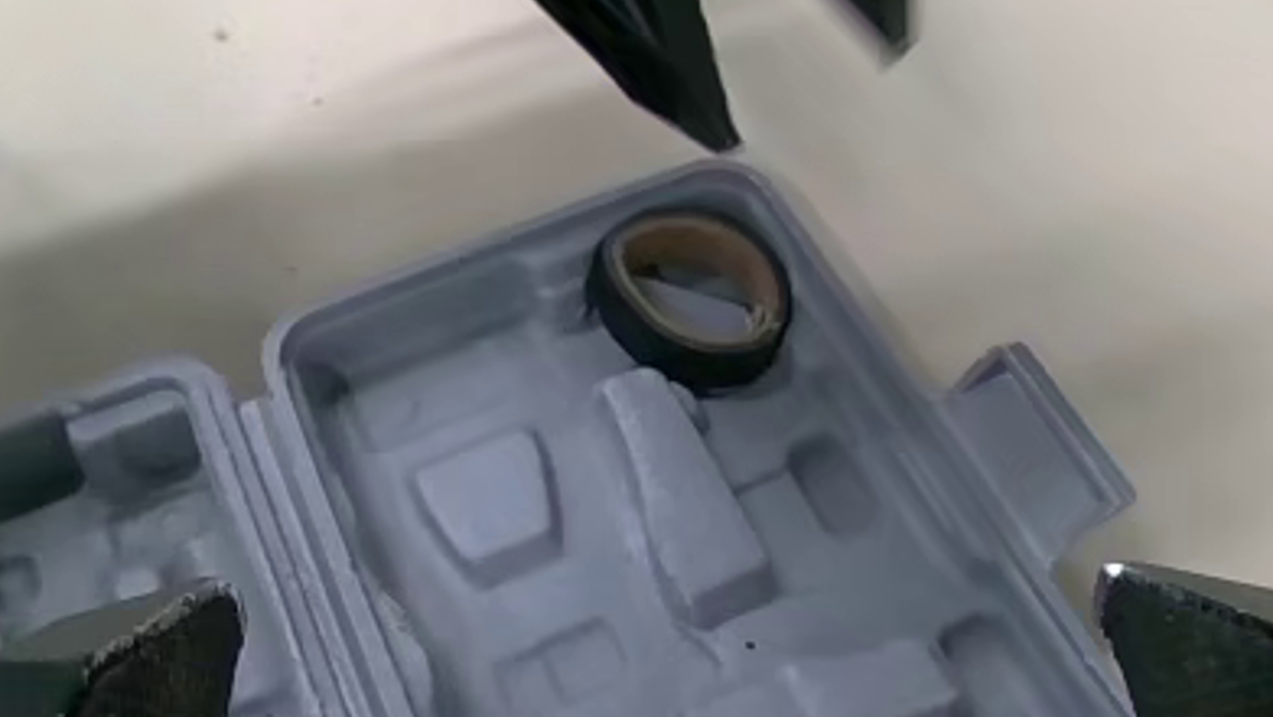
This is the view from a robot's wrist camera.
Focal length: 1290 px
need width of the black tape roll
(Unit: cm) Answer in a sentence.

The black tape roll measures 4.5 centimeters across.

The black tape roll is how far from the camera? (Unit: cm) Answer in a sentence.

As far as I can tell, the black tape roll is 29.1 centimeters from the camera.

